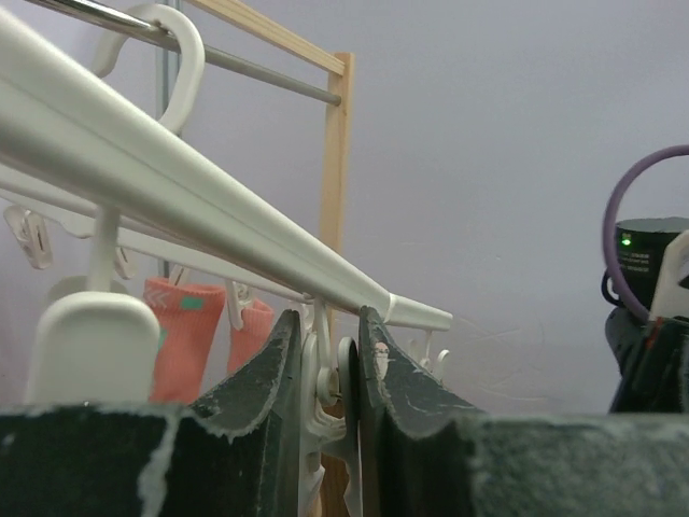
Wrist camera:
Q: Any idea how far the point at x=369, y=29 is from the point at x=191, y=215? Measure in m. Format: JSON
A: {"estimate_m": 0.688}
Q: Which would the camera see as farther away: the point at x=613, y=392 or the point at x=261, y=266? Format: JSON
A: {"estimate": "point at x=613, y=392"}
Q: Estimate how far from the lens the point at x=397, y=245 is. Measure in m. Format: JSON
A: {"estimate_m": 0.740}
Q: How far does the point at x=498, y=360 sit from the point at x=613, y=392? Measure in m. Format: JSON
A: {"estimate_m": 0.191}
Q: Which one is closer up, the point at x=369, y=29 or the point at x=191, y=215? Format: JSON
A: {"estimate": "point at x=191, y=215"}
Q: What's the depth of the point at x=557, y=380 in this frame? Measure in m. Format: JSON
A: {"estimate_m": 0.759}
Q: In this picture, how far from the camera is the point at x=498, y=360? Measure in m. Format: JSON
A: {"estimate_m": 0.761}
